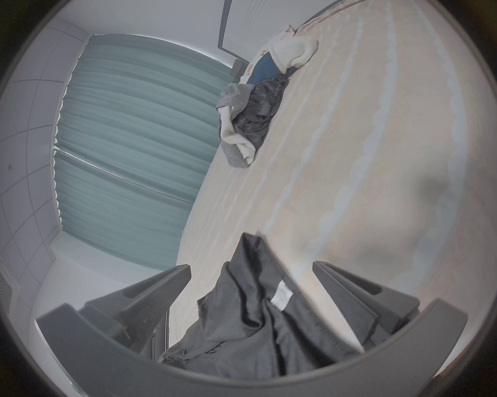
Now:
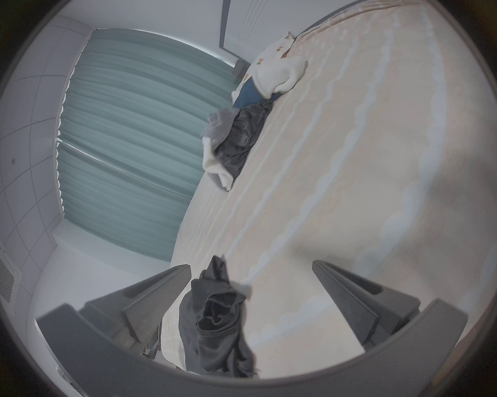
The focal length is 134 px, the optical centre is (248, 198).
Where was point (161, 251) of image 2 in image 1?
[162, 262]
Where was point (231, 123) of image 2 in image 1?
[248, 95]
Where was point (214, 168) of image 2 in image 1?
[233, 138]
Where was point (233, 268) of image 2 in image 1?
[286, 238]
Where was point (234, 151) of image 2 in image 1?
[255, 119]
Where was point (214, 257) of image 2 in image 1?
[244, 234]
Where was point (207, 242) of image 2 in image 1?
[227, 229]
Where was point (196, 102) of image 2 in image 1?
[196, 104]
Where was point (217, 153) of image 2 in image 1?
[235, 123]
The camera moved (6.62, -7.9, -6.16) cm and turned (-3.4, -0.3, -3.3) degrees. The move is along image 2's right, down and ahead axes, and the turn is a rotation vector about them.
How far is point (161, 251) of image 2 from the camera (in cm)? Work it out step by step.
In image 1: (162, 262)
Lens distortion: too large to triangulate
Depth by eye ≈ 213.5 cm
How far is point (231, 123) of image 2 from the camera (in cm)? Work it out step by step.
In image 1: (248, 95)
Lens distortion: too large to triangulate
Depth by eye ≈ 34.8 cm
